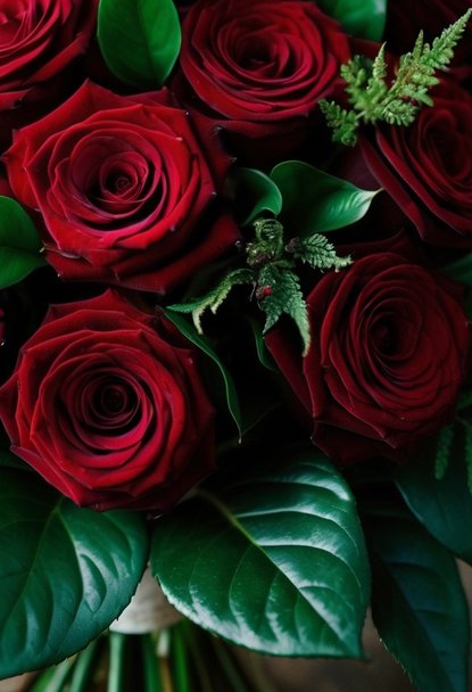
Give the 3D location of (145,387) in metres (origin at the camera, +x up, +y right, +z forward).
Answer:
(-0.02, -0.04, 0.51)

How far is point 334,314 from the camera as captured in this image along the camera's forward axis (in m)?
0.51

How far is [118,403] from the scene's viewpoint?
1.71ft

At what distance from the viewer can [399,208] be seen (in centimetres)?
54

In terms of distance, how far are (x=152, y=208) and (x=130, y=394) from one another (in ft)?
0.25

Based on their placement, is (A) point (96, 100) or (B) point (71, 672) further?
(B) point (71, 672)

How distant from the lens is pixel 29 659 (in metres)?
0.51

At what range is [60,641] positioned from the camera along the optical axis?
0.51 metres

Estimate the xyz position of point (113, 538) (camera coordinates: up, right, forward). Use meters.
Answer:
(-0.08, -0.05, 0.55)

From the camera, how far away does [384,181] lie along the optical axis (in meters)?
0.52

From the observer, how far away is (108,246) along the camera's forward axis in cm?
49

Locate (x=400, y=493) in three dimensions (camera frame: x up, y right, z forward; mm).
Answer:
(-64, 72, 584)

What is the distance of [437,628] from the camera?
583mm

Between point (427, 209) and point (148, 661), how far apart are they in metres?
0.31

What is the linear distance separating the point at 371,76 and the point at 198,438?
16cm

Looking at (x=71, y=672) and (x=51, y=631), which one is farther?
(x=71, y=672)

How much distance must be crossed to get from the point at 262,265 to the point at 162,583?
13 cm

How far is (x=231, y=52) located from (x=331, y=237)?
89 mm

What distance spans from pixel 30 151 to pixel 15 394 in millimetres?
96

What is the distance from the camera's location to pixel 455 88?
22.6 inches

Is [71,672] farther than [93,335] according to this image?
Yes
